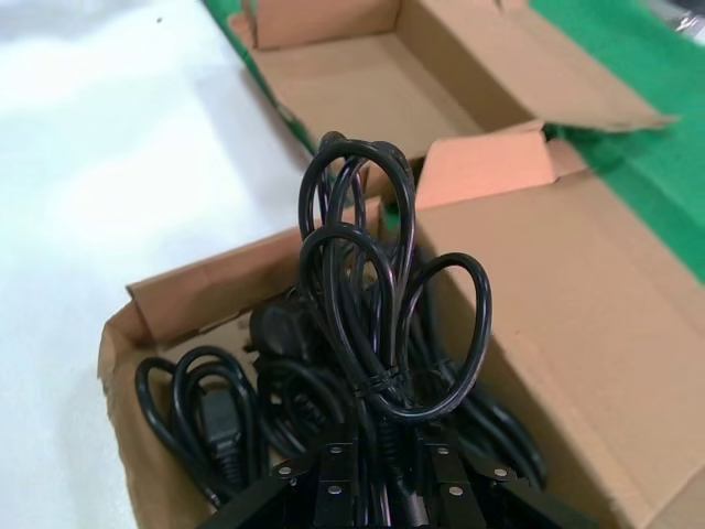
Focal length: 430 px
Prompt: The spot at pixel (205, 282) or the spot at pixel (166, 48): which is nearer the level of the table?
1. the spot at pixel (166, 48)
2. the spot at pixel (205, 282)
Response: 1.

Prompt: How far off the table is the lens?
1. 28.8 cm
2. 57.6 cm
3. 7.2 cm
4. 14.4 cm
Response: 1.

